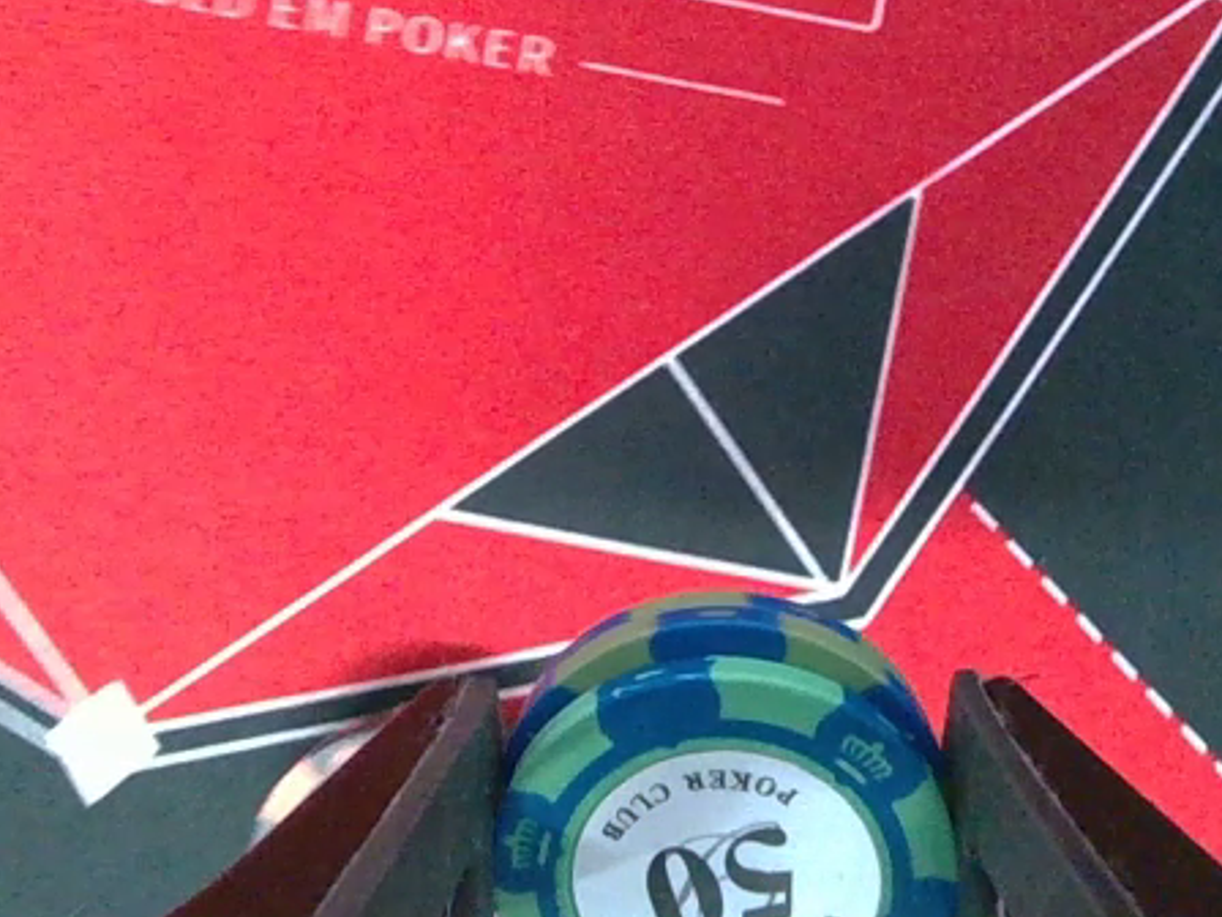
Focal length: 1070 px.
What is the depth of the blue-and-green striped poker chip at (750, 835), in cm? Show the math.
Actual size ≈ 3.8 cm
Endpoints: (497, 835), (950, 835)
Size in the image = 950 − 497 = 453 px
Distance = focal length × actual size ÷ size in the image = 1070 × 3.8 ÷ 453 = 9.0 cm
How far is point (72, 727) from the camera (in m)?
0.16
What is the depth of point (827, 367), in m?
0.15
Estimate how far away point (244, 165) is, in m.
0.15
